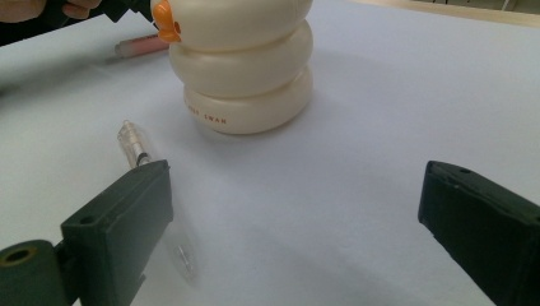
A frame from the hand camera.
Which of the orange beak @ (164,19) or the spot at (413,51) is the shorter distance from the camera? Comparing the orange beak @ (164,19) with the spot at (413,51), the nearer to the camera is the orange beak @ (164,19).
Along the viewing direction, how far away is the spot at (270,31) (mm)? The z-distance from the camera to the spot at (270,31) is 153 millimeters.
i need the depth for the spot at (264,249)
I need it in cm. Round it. From the lens, the spot at (264,249) is about 14 centimeters away.
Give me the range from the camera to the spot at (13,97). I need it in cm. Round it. Looking through the camera, the spot at (13,97) is about 29 centimeters away.
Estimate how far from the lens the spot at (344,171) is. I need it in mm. The spot at (344,171) has a depth from the camera of 173 millimeters.
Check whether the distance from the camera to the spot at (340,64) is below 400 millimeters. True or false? True
